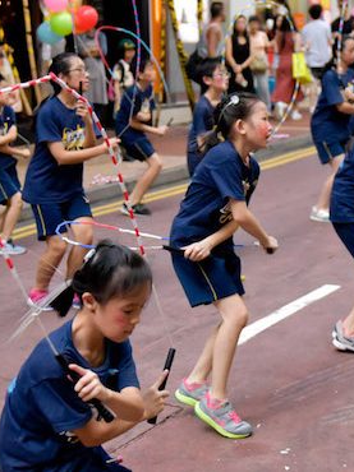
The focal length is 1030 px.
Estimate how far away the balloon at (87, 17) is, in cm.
1264.1
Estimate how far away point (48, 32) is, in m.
12.906
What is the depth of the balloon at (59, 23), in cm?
1231.2
